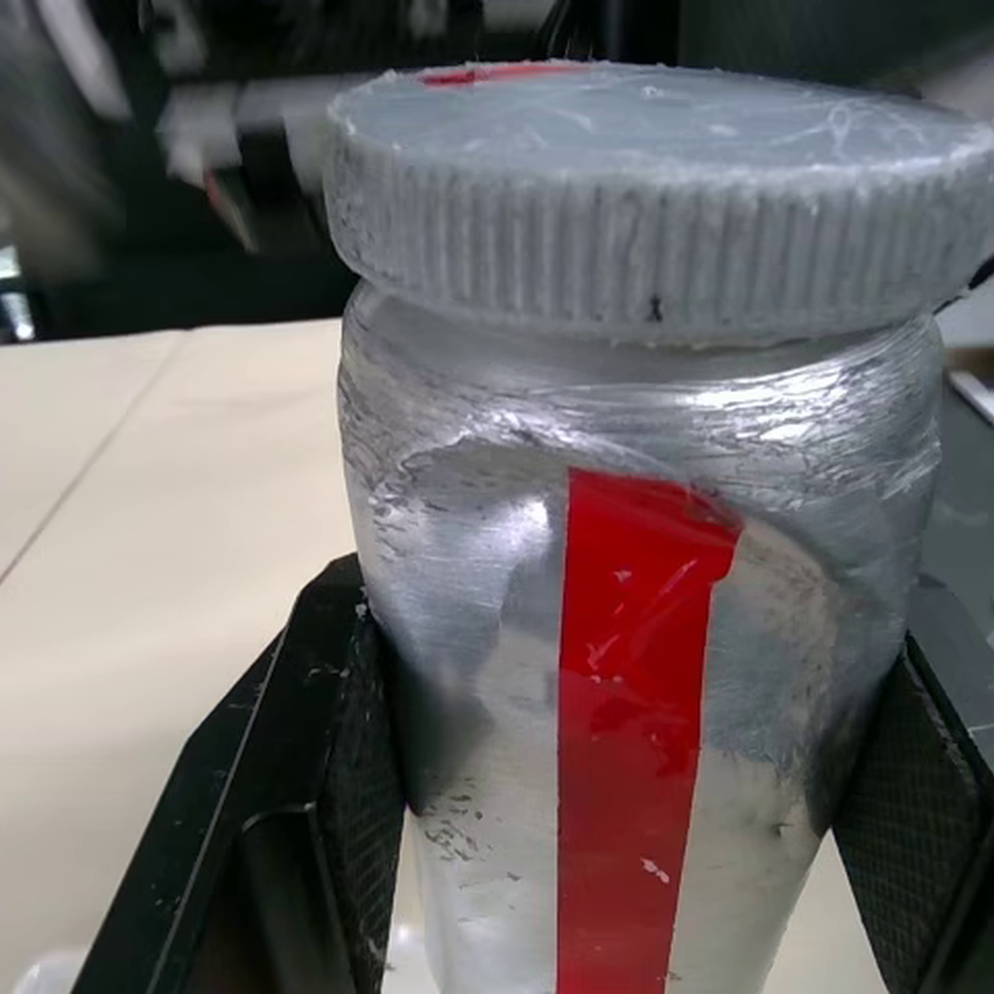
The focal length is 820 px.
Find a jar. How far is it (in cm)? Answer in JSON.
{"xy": [638, 686], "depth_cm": 6.2}
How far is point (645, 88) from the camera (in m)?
0.069
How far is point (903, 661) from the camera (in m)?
0.069
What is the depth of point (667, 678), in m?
0.062
